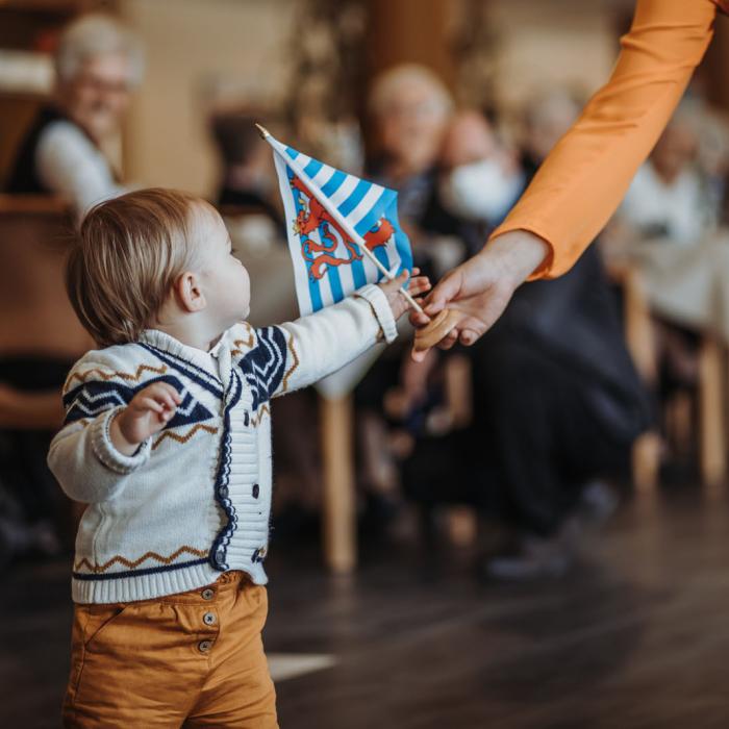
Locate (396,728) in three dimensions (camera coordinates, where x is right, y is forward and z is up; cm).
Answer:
(5, 332, -54)

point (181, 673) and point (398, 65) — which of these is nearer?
point (181, 673)

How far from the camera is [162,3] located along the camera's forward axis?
16.9m

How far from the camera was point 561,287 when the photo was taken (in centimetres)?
535

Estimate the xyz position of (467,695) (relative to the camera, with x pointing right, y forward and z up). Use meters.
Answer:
(0.16, 3.62, -0.53)

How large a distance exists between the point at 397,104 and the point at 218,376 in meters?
4.37

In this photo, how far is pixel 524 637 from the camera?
4256 mm

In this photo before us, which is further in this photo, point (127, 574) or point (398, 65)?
point (398, 65)

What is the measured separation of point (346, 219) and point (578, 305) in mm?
2849

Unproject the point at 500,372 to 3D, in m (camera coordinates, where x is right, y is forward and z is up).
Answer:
(0.33, 5.42, -0.02)

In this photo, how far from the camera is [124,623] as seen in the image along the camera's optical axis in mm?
2358

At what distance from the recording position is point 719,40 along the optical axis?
52.7 feet

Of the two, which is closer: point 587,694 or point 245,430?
point 245,430

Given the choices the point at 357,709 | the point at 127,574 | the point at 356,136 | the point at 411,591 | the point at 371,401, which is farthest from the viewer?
the point at 356,136

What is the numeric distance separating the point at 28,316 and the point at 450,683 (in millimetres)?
2024

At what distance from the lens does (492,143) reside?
6.28 meters

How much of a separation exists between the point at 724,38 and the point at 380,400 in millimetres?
10047

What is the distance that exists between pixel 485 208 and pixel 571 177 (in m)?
2.82

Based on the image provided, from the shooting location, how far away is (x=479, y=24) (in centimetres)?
1043

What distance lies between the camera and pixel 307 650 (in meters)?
4.14

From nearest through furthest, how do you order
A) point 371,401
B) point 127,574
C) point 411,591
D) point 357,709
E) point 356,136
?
point 127,574 → point 357,709 → point 411,591 → point 371,401 → point 356,136

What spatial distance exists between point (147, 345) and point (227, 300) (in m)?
0.10

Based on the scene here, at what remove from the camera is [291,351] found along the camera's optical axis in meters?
2.54
